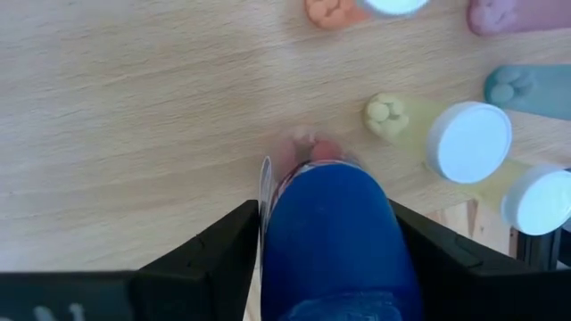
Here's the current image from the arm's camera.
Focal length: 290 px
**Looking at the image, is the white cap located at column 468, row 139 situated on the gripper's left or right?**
Right

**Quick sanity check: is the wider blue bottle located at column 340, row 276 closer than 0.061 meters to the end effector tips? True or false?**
True

